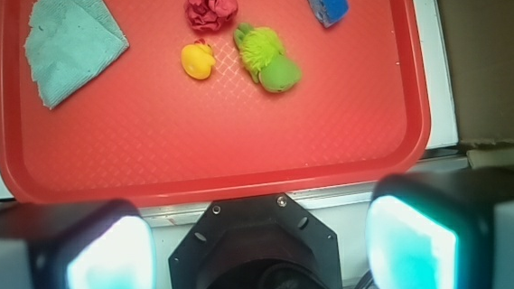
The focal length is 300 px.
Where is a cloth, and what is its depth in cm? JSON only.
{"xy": [70, 42], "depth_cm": 25.5}
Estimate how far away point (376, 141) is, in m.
0.29
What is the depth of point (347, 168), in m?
0.28
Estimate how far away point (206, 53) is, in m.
0.26
